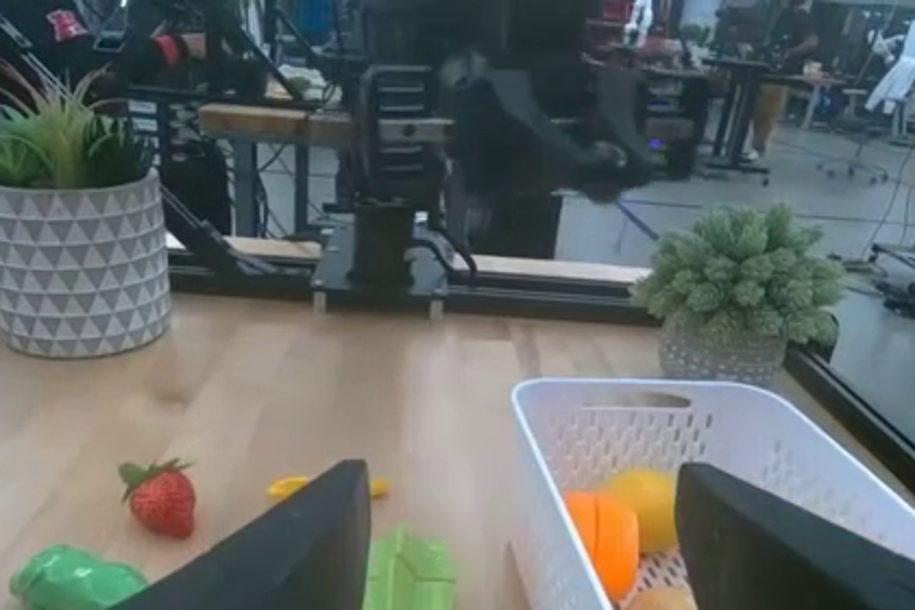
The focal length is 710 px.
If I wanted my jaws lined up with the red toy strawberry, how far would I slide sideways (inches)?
6.1 inches left
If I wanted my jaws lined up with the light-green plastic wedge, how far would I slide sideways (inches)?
1.0 inches left
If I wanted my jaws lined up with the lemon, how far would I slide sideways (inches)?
3.5 inches right
